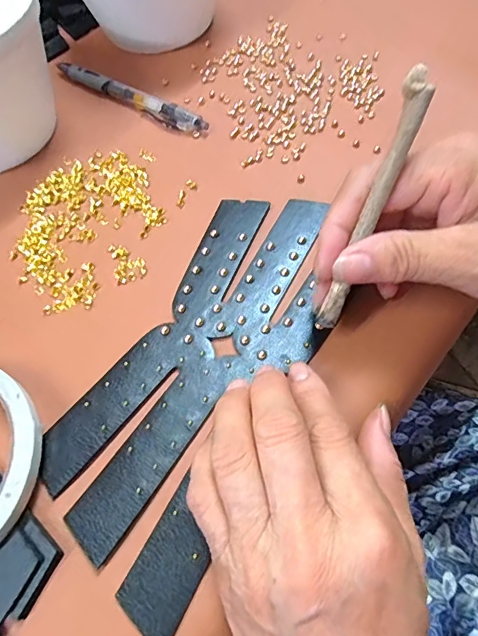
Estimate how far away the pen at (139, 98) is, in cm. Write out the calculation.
Opposite edges: (59, 62), (206, 130)
Actual size across the line of sight ≈ 11.5 cm
Size in pixels = √((206 - 59)² + (130 - 62)²) = 162 px
Focal length ≈ 450 px
Distance = focal length · actual size / size in pixels = 450 · 11.5 / 162 = 31.9 cm
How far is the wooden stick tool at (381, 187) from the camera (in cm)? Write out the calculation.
Opposite edges: (426, 66), (329, 328)
Actual size across the line of sight ≈ 11.0 cm
Size in pixels = √((426 - 329)² + (328 - 66)²) = 279 px
Distance = focal length · actual size / size in pixels = 450 · 11.0 / 279 = 17.7 cm
